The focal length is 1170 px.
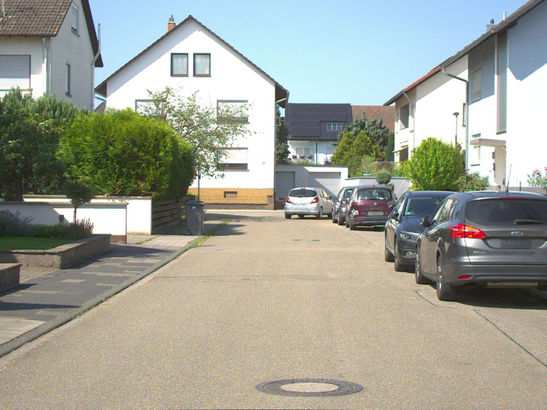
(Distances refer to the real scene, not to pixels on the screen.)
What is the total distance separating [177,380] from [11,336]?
311cm

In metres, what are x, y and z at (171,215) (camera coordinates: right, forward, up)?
(-3.42, 39.17, -0.36)

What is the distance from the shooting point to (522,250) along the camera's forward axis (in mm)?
14955

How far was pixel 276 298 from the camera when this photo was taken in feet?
51.9

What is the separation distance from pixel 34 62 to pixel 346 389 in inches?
1551

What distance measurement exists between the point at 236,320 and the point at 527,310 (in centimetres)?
422

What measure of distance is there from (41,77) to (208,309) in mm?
33324

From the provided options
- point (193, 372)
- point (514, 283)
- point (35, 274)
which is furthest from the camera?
point (35, 274)

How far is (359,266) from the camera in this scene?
72.6ft

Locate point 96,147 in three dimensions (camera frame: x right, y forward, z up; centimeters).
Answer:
(-532, 3508, 171)

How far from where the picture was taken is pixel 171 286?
1782 centimetres

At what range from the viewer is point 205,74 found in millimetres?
69897

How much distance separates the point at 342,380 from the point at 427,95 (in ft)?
203

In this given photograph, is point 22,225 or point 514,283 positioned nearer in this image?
point 514,283

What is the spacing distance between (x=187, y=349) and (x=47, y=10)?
3847 centimetres

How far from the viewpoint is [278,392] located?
8.66 metres

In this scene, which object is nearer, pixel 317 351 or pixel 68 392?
pixel 68 392

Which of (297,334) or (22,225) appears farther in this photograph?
(22,225)

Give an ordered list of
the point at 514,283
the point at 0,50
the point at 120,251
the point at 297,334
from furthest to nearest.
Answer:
the point at 0,50 > the point at 120,251 > the point at 514,283 > the point at 297,334

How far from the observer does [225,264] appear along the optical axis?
22703 mm

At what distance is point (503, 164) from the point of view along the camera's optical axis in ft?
156

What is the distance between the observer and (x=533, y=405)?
27.7 feet

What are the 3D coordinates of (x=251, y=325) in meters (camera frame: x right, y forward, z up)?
(-0.25, 12.84, -1.31)
